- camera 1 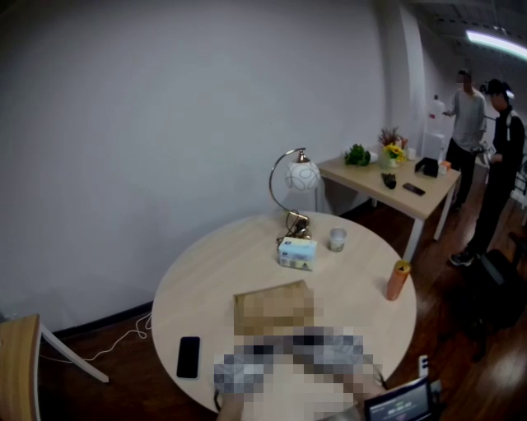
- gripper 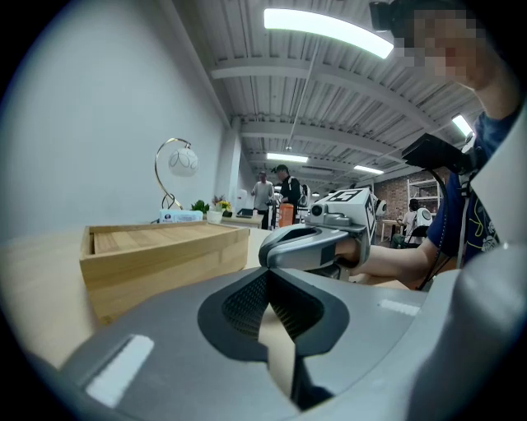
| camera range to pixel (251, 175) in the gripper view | 4.96 m. |
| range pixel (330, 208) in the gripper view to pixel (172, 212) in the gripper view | 0.40 m. |
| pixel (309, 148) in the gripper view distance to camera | 3.60 m. |
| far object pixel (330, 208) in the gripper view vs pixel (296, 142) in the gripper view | Pixel (296, 142) in the gripper view. |
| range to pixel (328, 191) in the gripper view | 4.59 m. |
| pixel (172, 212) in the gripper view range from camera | 0.32 m. |
